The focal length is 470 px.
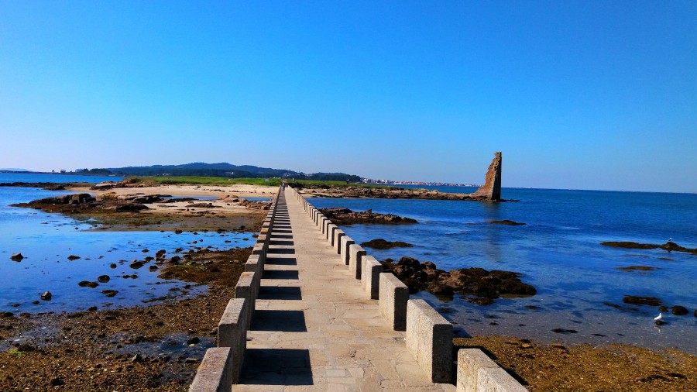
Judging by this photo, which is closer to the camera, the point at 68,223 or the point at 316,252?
the point at 316,252

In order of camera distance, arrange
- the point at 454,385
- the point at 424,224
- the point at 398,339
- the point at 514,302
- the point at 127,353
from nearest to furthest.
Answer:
the point at 454,385, the point at 398,339, the point at 127,353, the point at 514,302, the point at 424,224

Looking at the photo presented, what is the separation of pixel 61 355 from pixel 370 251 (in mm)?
15461

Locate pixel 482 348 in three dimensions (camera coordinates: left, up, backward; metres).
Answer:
(-2.54, -2.89, -8.94)

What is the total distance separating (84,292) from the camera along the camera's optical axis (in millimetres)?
12023

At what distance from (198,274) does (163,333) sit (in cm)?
557

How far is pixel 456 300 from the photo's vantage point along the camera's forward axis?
1303 cm

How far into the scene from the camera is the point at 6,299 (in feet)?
37.1

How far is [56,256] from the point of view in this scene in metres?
17.2

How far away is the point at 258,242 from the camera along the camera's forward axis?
11.4m

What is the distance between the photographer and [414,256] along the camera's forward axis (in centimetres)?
2116

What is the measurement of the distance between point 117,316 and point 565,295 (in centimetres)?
1256

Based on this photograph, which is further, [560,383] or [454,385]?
[560,383]

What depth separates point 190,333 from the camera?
29.1ft

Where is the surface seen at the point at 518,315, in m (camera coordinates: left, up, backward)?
(-4.23, -2.98, -11.71)

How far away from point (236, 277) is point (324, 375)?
9.14m

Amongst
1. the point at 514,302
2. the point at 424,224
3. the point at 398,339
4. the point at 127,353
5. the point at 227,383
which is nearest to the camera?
the point at 227,383

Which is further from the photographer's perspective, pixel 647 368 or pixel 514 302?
pixel 514 302

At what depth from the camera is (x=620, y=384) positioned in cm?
764

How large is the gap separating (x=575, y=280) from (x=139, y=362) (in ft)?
50.6

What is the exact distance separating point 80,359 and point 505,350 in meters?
7.32

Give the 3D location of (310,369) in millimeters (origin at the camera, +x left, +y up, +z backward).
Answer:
(444, -2007, -5457)

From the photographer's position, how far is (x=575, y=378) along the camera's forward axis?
7.72 meters
